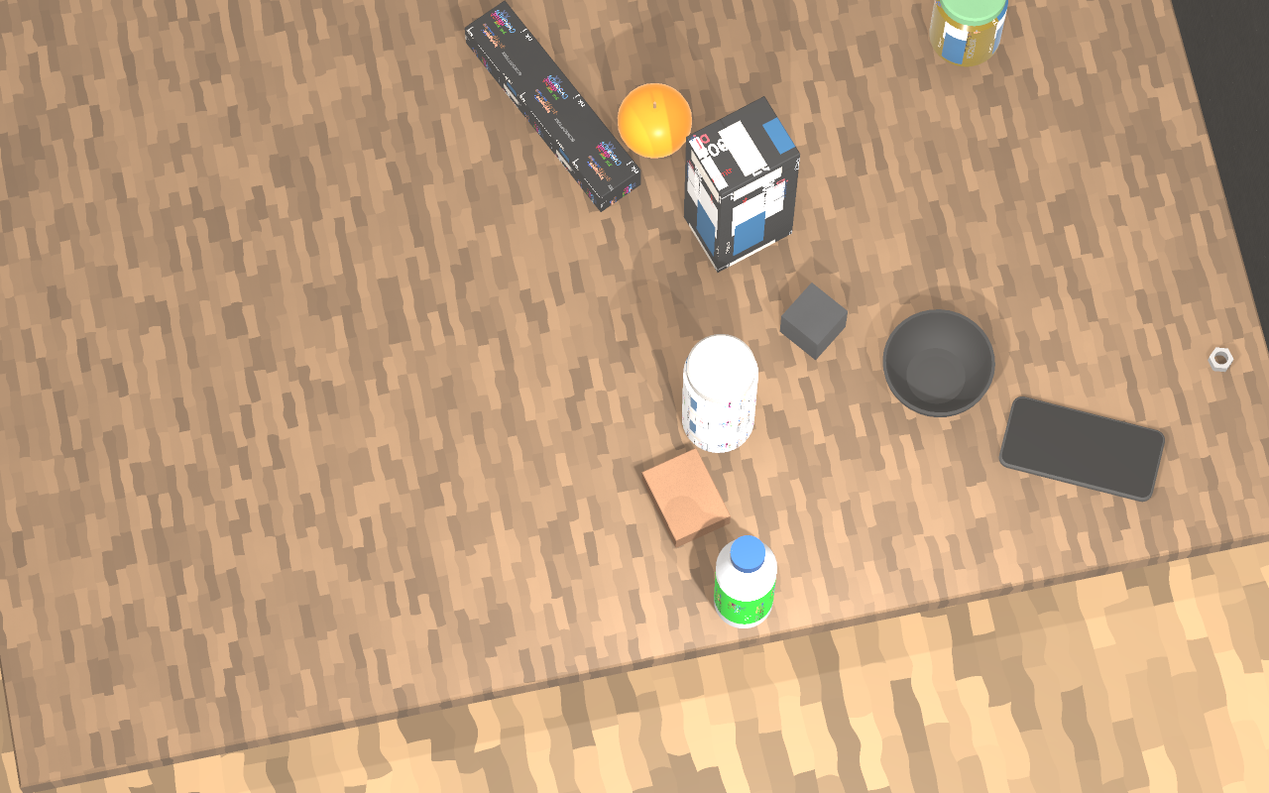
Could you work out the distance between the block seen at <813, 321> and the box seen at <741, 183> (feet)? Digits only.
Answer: 0.6
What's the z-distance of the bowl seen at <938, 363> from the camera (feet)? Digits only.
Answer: 11.5
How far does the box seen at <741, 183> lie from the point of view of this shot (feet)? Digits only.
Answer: 11.0
